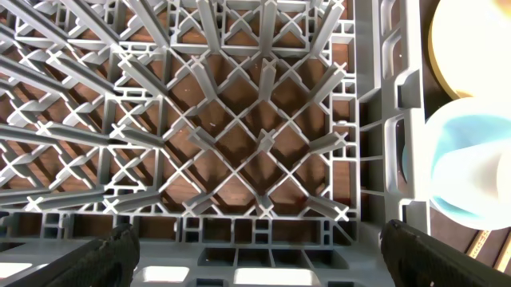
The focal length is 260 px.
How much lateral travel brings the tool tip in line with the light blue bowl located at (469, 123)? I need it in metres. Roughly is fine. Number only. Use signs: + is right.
0.20
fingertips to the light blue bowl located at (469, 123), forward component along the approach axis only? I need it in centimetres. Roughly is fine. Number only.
16
